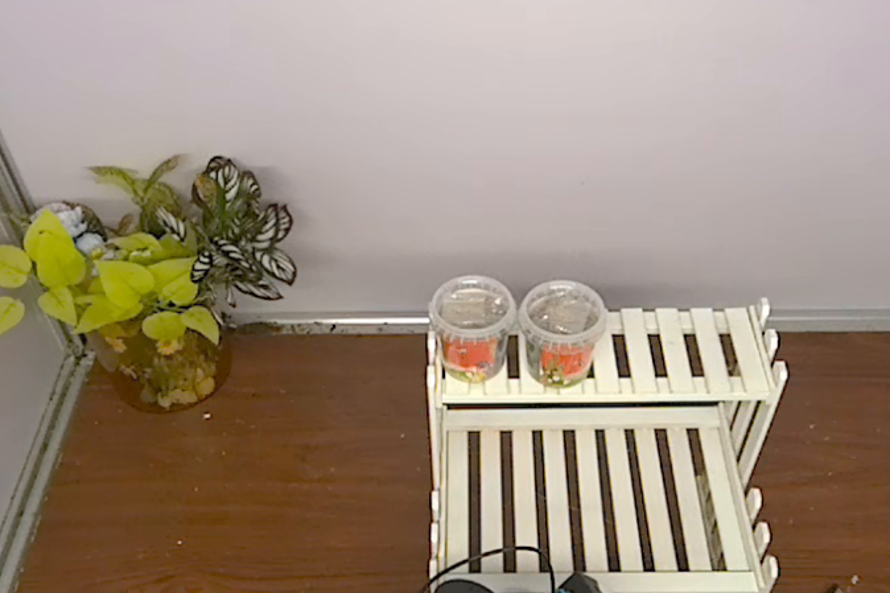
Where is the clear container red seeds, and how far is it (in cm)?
(473, 314), 76.8 cm
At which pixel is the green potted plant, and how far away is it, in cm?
(151, 285), 97.8 cm
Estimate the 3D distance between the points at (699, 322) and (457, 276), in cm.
22.7
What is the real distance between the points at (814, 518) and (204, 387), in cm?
72.4
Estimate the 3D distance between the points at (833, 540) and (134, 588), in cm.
75.1
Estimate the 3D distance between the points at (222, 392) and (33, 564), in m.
0.29
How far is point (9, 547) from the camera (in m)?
1.09
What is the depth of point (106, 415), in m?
1.16
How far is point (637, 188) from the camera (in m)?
1.10
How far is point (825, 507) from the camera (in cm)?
106.6
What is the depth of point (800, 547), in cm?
102.9
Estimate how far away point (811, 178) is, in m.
1.10
